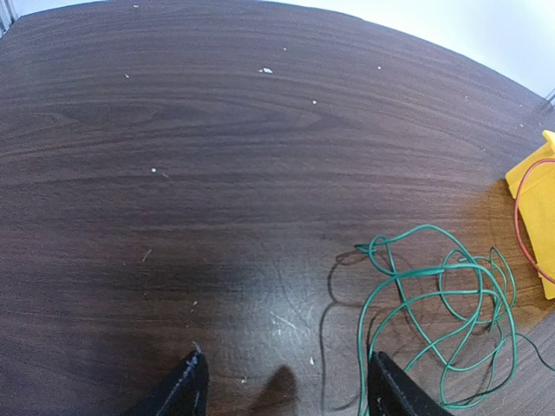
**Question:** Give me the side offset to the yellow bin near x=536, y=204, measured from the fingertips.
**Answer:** Close to 0.25 metres to the right.

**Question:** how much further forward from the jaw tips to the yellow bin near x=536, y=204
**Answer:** Roughly 0.15 metres ahead of the tips.

